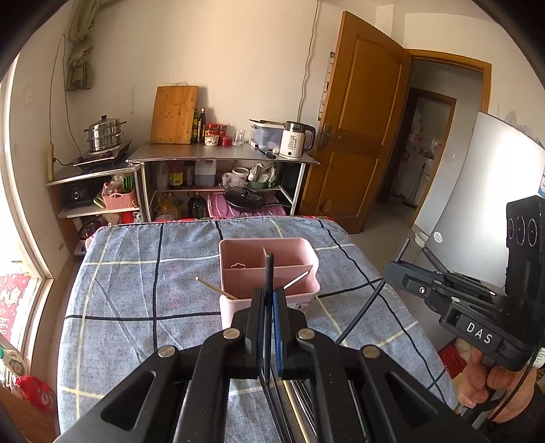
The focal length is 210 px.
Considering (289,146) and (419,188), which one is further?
(419,188)

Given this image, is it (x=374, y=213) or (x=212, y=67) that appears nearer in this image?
(x=212, y=67)

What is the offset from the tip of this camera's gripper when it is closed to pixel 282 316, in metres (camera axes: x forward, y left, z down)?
(-0.038, -0.006, 0.001)

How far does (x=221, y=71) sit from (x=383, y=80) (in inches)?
48.60

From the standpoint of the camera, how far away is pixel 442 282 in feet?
0.444

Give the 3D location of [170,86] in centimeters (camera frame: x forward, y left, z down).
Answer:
(105.4, 70.2, -107.2)

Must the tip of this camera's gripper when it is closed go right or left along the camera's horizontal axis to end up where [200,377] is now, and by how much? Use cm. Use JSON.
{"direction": "left", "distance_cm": 2.3}

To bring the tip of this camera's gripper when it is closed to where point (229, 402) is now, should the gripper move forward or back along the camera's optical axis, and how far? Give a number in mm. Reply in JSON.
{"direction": "forward", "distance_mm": 106}

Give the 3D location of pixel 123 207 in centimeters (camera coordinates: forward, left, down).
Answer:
(105.4, 90.6, -19.3)

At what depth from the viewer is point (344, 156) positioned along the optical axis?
4.836 ft

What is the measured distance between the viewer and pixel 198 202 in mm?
1589

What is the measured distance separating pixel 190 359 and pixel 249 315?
3.6cm

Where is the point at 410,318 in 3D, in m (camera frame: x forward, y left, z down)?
(0.402, -0.344, 0.195)

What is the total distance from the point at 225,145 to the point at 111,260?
120.7 centimetres

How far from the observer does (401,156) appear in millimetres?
2703

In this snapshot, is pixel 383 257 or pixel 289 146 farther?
pixel 383 257

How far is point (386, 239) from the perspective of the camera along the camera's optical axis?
2.157 m

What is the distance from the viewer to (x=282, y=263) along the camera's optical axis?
0.373 metres

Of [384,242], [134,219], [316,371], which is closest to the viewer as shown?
[316,371]

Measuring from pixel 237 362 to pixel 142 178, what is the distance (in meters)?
1.272

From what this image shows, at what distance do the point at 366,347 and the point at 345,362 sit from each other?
0.034ft

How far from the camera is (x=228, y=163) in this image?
1.585 m

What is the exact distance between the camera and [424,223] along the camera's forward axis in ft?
7.648

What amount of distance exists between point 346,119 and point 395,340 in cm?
145.3

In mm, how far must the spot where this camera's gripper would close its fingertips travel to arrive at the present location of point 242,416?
246

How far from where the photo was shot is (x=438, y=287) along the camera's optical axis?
11.4 centimetres

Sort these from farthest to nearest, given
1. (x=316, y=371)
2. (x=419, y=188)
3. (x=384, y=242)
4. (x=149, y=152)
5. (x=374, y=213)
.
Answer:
1. (x=419, y=188)
2. (x=374, y=213)
3. (x=384, y=242)
4. (x=149, y=152)
5. (x=316, y=371)
